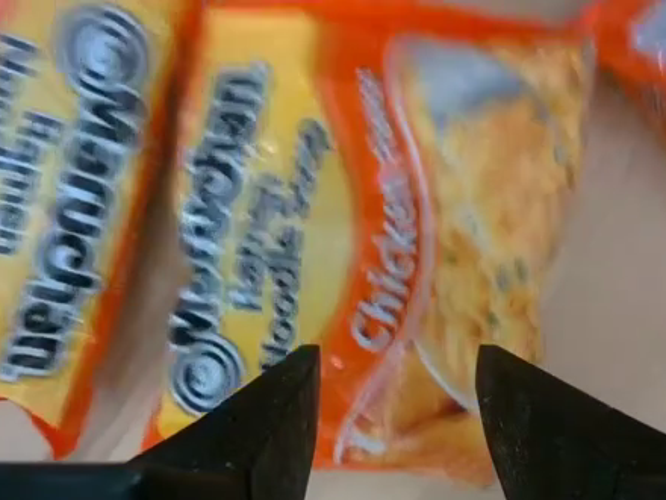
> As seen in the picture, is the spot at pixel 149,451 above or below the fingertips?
below
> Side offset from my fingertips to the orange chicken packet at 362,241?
left: 0.7 cm
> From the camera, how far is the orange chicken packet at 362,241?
12.5 cm
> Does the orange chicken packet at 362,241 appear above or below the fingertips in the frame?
above
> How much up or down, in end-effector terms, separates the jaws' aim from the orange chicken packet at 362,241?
up: 2.1 cm
